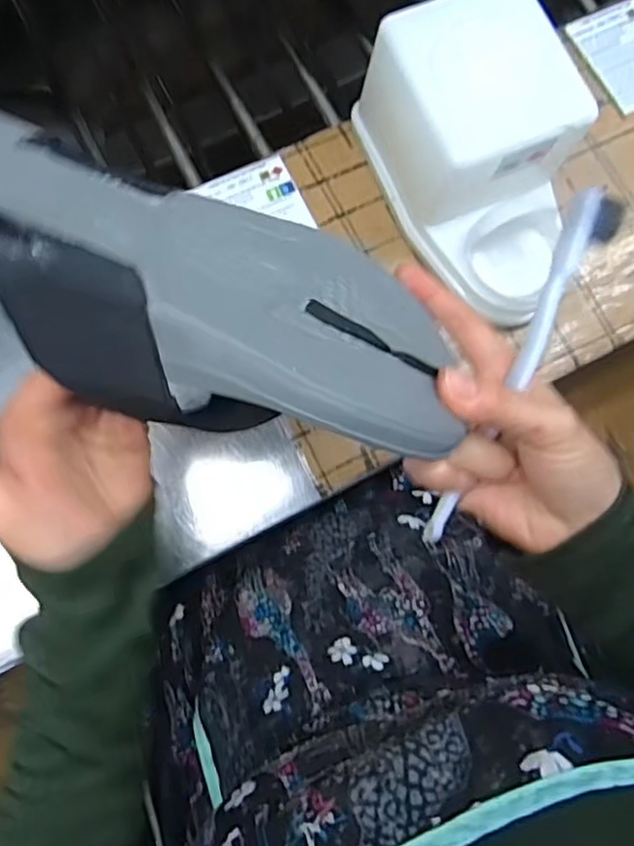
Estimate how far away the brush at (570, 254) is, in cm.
29.3
